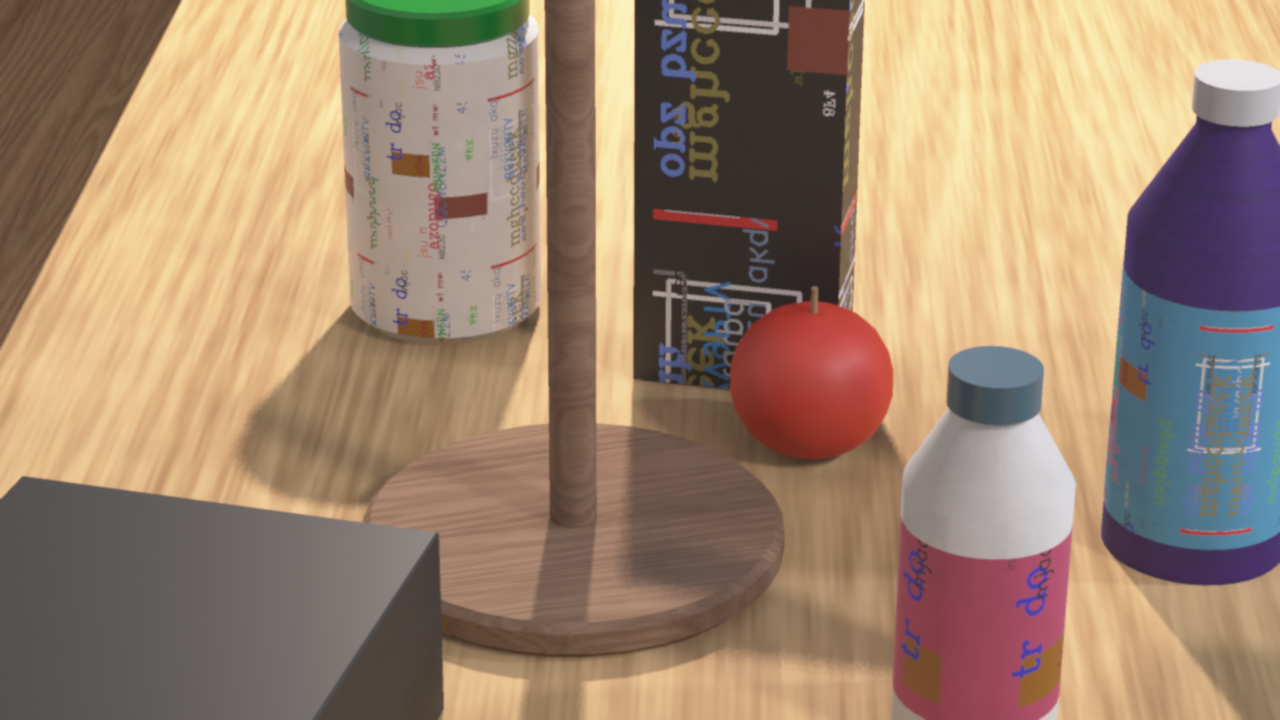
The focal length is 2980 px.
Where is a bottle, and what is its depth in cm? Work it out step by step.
Pixel: (984, 551)
Opposite edges: (900, 530), (1071, 539)
Size in the image = sqrt((1071 - 900)**2 + (539 - 530)**2) = 171 px
True size ~ 5.4 cm
Depth = focal length * true size / size in the image = 2980 * 5.4 / 171 = 94.1 cm
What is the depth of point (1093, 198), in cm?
139.3
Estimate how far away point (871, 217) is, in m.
1.372
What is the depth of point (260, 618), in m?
0.919
